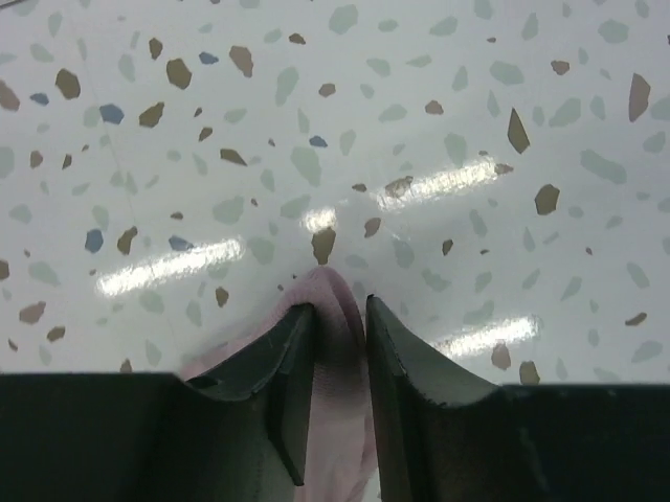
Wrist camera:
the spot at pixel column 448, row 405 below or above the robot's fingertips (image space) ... below
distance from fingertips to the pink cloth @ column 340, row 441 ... 12.8 cm
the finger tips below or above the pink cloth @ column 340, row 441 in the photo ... above
